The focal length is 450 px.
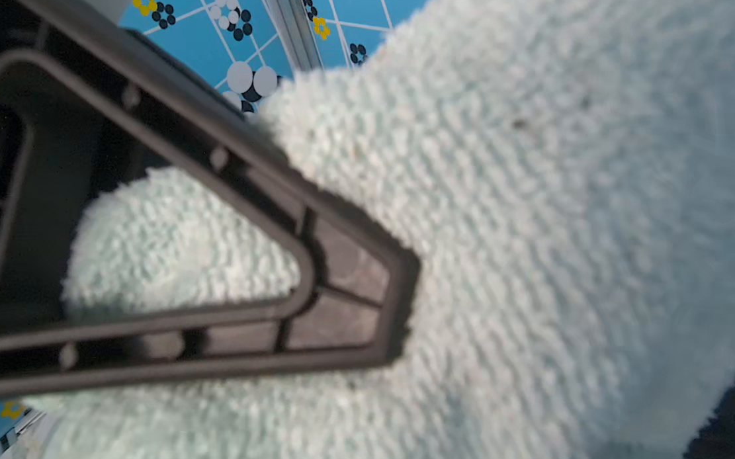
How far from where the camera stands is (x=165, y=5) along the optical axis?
0.597 meters

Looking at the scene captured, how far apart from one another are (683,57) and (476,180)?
27 millimetres

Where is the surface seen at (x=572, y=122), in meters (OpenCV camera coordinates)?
(0.024, -0.012, 0.053)

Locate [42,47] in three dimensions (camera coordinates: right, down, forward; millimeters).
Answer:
(-47, -25, 60)

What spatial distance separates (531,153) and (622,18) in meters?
0.018

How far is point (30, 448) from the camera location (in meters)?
0.528

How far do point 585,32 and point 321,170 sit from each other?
3.5cm

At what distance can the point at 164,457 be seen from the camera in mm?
62

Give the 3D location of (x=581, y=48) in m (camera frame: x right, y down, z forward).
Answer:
(0.025, -0.020, 0.053)

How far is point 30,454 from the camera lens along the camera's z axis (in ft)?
1.711

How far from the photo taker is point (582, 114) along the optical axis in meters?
0.053

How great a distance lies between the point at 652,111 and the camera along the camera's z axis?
0.053 m

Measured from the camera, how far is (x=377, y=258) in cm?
5.5

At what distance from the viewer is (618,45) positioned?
53 mm

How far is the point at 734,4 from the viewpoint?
5.2cm
